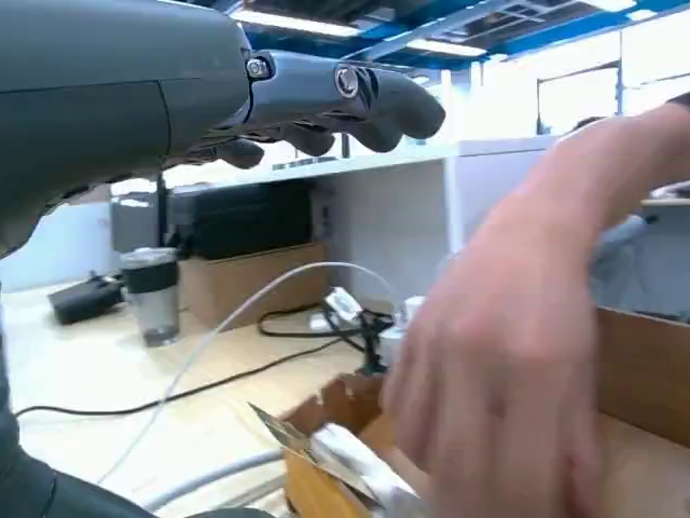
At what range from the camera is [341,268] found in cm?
86.1

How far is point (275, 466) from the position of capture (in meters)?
0.359

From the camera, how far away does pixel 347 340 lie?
645 millimetres

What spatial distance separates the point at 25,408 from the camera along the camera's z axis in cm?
50.2

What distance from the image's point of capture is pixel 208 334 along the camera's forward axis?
28.36 inches

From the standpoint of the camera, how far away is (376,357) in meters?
0.420
